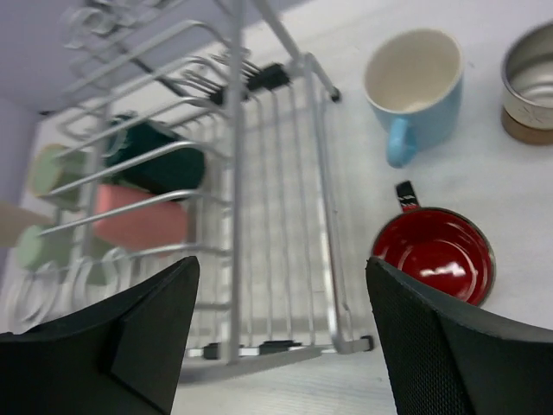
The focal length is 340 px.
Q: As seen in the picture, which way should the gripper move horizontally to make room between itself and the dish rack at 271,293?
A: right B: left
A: A
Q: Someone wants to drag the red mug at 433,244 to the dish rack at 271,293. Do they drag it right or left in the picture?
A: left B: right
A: A
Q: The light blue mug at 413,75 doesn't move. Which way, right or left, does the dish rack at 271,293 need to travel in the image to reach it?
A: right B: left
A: A
